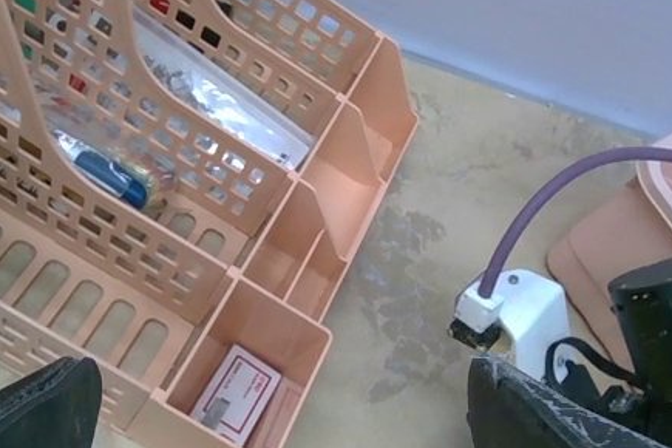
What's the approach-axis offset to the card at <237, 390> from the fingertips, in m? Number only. 0.136
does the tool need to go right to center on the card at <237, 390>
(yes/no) no
